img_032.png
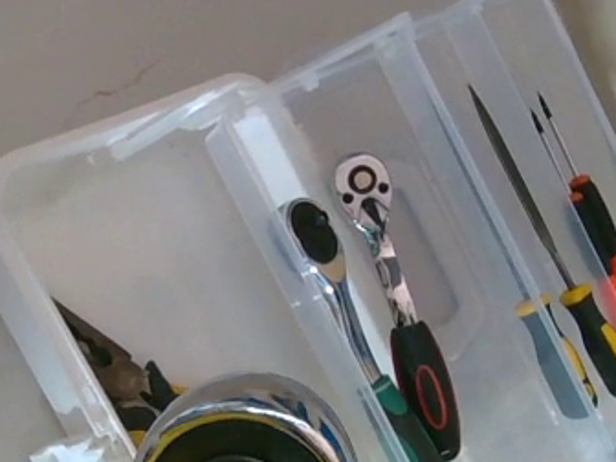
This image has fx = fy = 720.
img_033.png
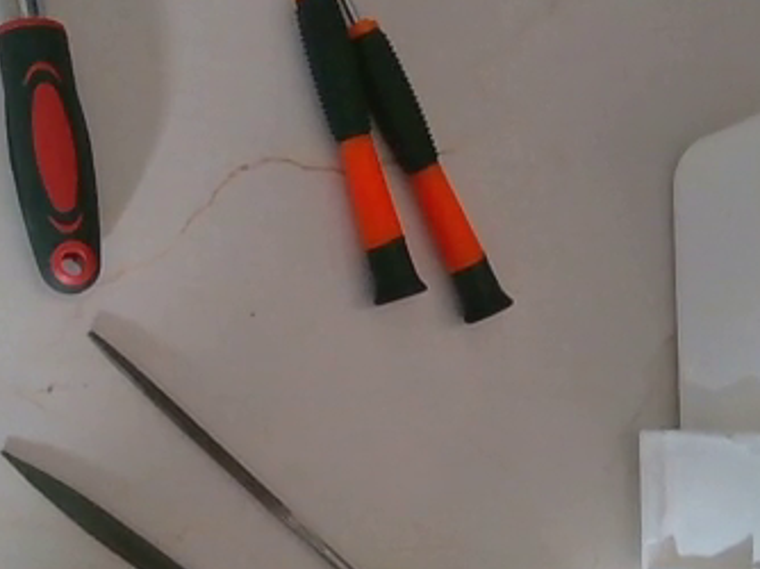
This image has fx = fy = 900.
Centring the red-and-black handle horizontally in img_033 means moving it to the right.
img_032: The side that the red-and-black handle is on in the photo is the right.
